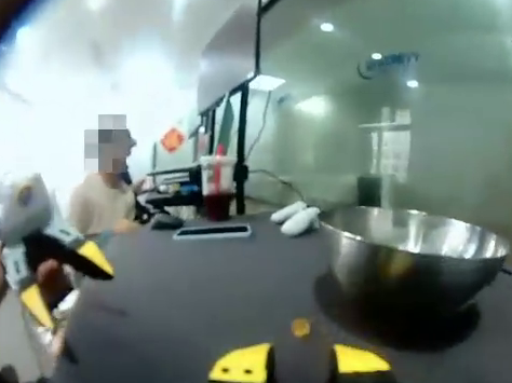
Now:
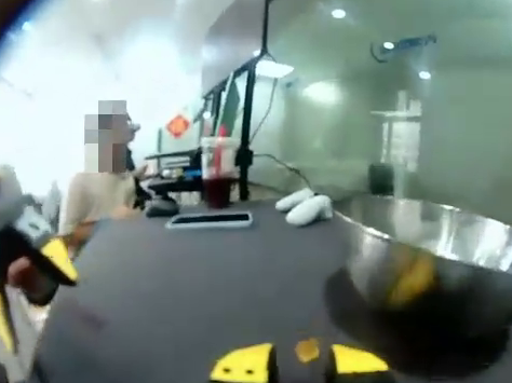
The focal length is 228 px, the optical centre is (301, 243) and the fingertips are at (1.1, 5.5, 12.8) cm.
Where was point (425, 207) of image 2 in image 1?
[396, 215]
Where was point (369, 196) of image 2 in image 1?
[353, 207]
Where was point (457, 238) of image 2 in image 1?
[426, 239]
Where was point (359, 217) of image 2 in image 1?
[340, 226]
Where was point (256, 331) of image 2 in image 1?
[255, 328]
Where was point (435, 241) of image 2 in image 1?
[405, 242]
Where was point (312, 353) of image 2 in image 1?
[303, 329]
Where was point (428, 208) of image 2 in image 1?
[398, 216]
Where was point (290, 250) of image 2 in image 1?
[284, 258]
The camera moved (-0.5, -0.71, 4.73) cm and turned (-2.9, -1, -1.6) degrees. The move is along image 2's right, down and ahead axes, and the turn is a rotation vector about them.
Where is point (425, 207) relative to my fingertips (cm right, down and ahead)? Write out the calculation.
Same point in image 1: (396, 215)
Lens distortion: too large to triangulate
Depth by eye: about 23.5 cm
Right of the camera: about 14.4 cm
Down from the camera: about -4.1 cm
Offset = (right, down, depth) - fingertips = (14.4, -4.1, 23.5) - (1.1, 5.5, 12.8) = (13.3, -9.6, 10.7) cm
Between the fingers? no
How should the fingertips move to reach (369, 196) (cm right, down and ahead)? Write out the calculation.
Same point in image 1: (353, 207)
Lens distortion: too large to triangulate
Depth by eye: about 23.2 cm
Right of the camera: about 7.3 cm
Down from the camera: about -4.9 cm
Offset = (right, down, depth) - fingertips = (7.3, -4.9, 23.2) - (1.1, 5.5, 12.8) = (6.2, -10.4, 10.4) cm
Between the fingers? no
